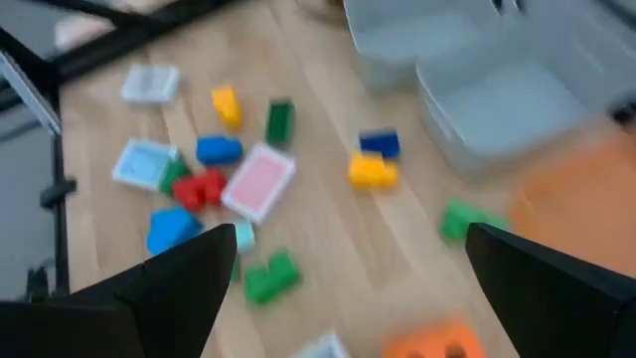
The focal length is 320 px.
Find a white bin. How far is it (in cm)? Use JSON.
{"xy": [522, 86], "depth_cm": 41.6}
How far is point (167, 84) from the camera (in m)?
0.524
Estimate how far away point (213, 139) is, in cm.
44.2
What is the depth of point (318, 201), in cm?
40.9
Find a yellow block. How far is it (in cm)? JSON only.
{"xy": [224, 94], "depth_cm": 46.9}
